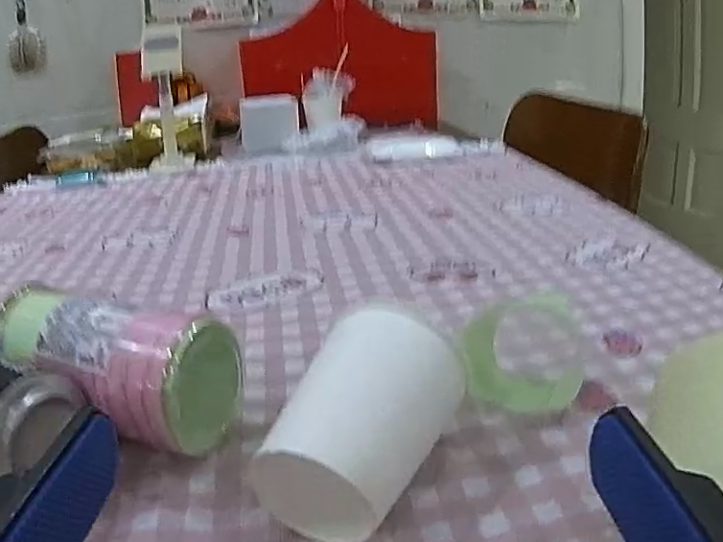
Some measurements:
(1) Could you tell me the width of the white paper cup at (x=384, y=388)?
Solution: 2.2 in
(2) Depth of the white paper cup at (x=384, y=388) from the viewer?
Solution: 8.7 in
